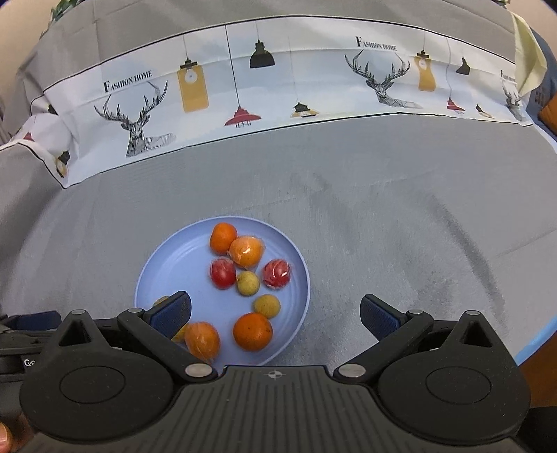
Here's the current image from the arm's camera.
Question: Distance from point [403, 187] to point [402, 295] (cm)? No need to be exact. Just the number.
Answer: 18

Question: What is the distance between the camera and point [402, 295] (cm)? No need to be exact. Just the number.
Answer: 27

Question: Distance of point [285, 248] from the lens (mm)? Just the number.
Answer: 302

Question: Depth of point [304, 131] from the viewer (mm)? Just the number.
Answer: 484

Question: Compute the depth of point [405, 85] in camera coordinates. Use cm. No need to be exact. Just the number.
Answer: 55

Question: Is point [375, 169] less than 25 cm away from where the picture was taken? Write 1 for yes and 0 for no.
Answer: 0

